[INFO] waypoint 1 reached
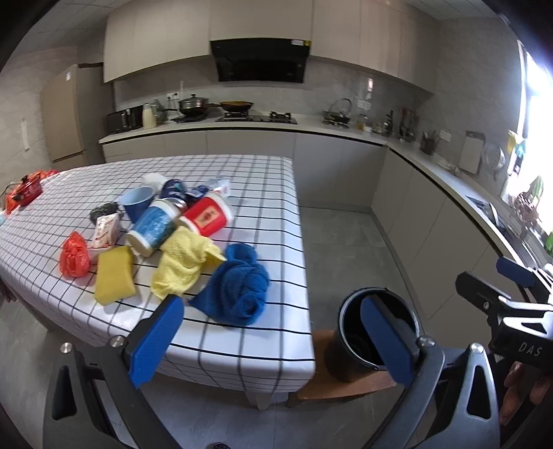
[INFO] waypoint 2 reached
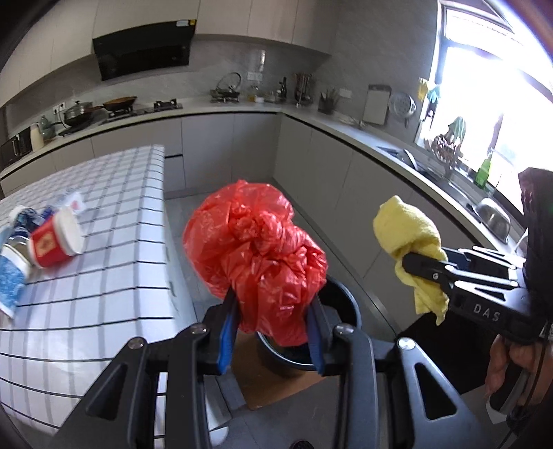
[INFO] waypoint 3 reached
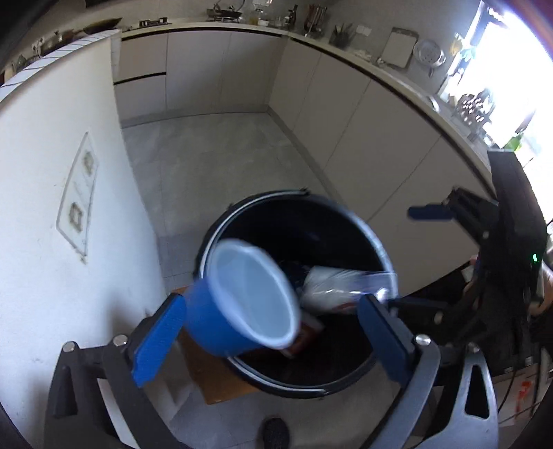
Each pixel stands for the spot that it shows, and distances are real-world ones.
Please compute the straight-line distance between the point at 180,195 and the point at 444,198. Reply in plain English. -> Looks like 121.3 centimetres.
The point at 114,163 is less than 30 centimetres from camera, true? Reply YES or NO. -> NO.
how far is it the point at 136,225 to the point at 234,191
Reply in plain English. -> I'd say 65.4 centimetres.
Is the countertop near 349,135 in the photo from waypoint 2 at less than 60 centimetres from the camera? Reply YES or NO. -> NO.
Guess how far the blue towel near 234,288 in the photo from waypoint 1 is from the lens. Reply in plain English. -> Estimated at 24.1 centimetres.
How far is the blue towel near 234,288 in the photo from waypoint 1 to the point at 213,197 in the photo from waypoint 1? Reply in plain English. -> They're about 17.2 centimetres apart.
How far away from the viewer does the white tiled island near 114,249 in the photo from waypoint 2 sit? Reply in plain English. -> I'd say 22.3 centimetres.
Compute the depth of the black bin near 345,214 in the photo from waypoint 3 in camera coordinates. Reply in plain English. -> That's 27.3 centimetres.
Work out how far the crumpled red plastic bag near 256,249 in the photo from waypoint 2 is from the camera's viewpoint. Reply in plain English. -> The crumpled red plastic bag near 256,249 in the photo from waypoint 2 sits about 10.6 centimetres away.
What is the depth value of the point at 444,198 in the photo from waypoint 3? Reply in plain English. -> About 58.8 centimetres from the camera.
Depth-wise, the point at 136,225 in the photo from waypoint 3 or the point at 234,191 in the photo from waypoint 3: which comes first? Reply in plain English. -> Looks like the point at 136,225 in the photo from waypoint 3.
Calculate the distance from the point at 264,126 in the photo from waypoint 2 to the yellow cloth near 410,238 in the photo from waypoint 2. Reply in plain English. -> Around 179.0 centimetres.
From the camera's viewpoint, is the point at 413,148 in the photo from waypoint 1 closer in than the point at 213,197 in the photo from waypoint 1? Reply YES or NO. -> NO.
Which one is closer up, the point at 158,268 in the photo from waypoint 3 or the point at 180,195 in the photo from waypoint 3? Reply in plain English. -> The nearer one is the point at 158,268 in the photo from waypoint 3.
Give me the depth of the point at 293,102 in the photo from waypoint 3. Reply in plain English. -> About 127.6 centimetres.
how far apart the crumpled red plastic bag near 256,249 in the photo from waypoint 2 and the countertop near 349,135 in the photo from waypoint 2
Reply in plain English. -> They're about 122.4 centimetres apart.
